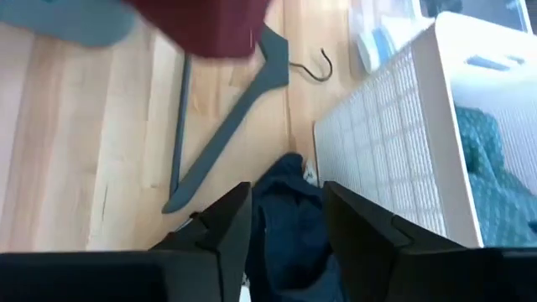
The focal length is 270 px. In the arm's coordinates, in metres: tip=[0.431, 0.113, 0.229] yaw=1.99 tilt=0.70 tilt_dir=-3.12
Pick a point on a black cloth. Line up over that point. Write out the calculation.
Black cloth: at (291, 263)
Where the gripper would land: (214, 216)
Error right in the picture ≈ 0.078 m
Error up in the picture ≈ -0.050 m
Picture right, in the arm's axes = (cos(yaw), sin(yaw)) = (cos(1.99), sin(1.99)) = (-0.407, 0.913)
Picture up, in the arm's axes = (-sin(yaw), cos(yaw)) = (-0.913, -0.407)
Move = error right × picture right + error up × picture up = 0.078 × (-0.407, 0.913) + (-0.050) × (-0.913, -0.407) = (0.014, 0.092) m
Goal = tip + move = (0.431, 0.113) + (0.014, 0.092) = (0.445, 0.205) m
Distance to move = √(0.014² + 0.092²) = 0.093 m
Already lined up (within 0.02 m)? 0.093 ≥ 0.02, so no
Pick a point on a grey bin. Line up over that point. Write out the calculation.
Grey bin: at (90, 22)
Where the gripper would land: (214, 216)
Error right in the picture ≈ -0.142 m
Error up in the picture ≈ 0.183 m
Picture right, in the arm's axes = (cos(yaw), sin(yaw)) = (cos(1.99), sin(1.99)) = (-0.407, 0.913)
Picture up, in the arm's axes = (-sin(yaw), cos(yaw)) = (-0.913, -0.407)
Move = error right × picture right + error up × picture up = -0.142 × (-0.407, 0.913) + 0.183 × (-0.913, -0.407) = (-0.109, -0.204) m
Goal = tip + move = (0.431, 0.113) + (-0.109, -0.204) = (0.322, -0.091) m
Distance to move = √((-0.109)² + (-0.204)²) = 0.231 m
Already lined up (within 0.02 m)? 0.231 ≥ 0.02, so no
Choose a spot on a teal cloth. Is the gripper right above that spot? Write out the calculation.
Teal cloth: at (504, 200)
Where the gripper would land: (214, 216)
Error right in the picture ≈ 0.248 m
Error up in the picture ≈ 0.012 m
Picture right, in the arm's axes = (cos(yaw), sin(yaw)) = (cos(1.99), sin(1.99)) = (-0.407, 0.913)
Picture up, in the arm's axes = (-sin(yaw), cos(yaw)) = (-0.913, -0.407)
Move = error right × picture right + error up × picture up = 0.248 × (-0.407, 0.913) + 0.012 × (-0.913, -0.407) = (-0.112, 0.222) m
Goal = tip + move = (0.431, 0.113) + (-0.112, 0.222) = (0.319, 0.335) m
Distance to move = √((-0.112)² + 0.222²) = 0.249 m
Lined up (within 0.02 m)? 0.249 ≥ 0.02, so no
